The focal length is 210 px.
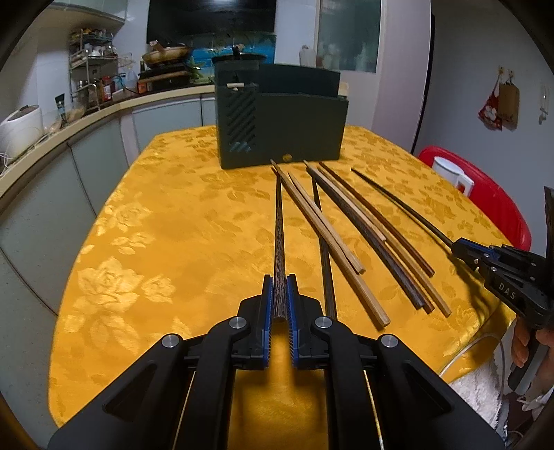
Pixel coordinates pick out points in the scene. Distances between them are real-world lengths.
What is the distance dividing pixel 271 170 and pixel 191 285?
0.216 meters

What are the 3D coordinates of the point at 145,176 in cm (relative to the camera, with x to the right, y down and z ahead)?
(-21.4, -8.8, 29.5)

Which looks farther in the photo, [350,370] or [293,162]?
[293,162]

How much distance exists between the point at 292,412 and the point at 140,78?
1.359 metres

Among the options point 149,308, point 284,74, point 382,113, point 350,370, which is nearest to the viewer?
point 350,370

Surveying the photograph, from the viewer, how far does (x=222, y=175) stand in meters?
0.294

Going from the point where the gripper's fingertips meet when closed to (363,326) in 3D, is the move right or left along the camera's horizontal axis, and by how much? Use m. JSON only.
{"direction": "right", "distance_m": 0.063}

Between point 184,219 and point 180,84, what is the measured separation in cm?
112.2

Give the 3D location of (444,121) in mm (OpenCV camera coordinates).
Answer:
(1614, -1041, 1364)

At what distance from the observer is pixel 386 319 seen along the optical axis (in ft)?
0.421

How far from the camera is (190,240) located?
0.193 metres

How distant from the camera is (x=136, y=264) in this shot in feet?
0.537

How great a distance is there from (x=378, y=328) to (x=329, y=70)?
0.374 m

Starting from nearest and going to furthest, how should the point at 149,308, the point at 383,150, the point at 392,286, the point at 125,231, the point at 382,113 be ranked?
1. the point at 149,308
2. the point at 392,286
3. the point at 125,231
4. the point at 383,150
5. the point at 382,113

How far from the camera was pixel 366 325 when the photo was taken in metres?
0.135

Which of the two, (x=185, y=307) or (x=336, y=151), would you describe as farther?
(x=336, y=151)

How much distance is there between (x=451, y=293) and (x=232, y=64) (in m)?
0.361

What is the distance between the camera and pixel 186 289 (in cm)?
15.1

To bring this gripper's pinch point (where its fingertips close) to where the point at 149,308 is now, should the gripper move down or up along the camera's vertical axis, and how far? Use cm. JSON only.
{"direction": "down", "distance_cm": 2.5}

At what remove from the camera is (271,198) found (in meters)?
0.252

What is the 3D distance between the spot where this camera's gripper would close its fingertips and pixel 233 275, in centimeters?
4.9

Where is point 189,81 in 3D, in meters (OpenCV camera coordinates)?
(-0.477, -0.818, 0.896)

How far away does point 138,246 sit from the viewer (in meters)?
0.180

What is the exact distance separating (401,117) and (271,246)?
1029 millimetres

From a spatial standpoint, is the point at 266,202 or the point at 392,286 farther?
the point at 266,202

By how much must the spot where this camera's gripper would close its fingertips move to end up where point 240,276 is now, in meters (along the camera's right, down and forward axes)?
(-0.029, 0.002, 0.035)

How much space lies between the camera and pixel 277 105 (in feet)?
0.867
